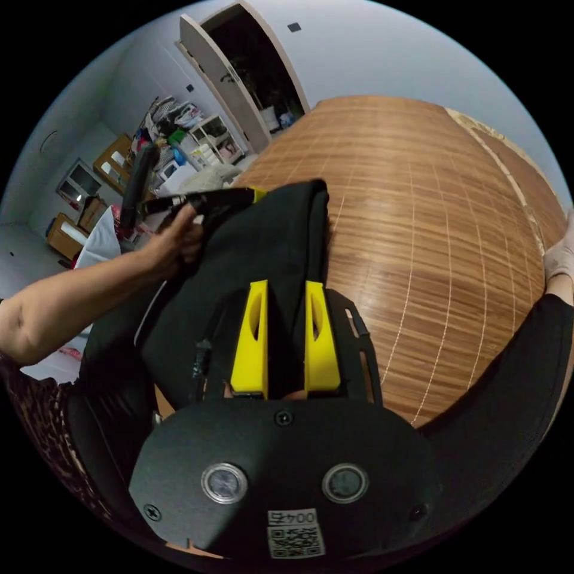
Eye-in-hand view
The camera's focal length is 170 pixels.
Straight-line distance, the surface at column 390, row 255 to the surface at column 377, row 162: two hundred eighty-one millimetres.
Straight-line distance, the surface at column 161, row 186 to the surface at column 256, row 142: one thousand six hundred eight millimetres.
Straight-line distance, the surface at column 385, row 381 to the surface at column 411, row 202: three hundred nine millimetres.
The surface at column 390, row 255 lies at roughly two hundred twenty-five millimetres from the camera.
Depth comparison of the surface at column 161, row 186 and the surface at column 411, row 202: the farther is the surface at column 161, row 186.
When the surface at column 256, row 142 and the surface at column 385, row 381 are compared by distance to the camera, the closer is the surface at column 385, row 381.
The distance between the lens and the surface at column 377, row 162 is three hundred six millimetres.
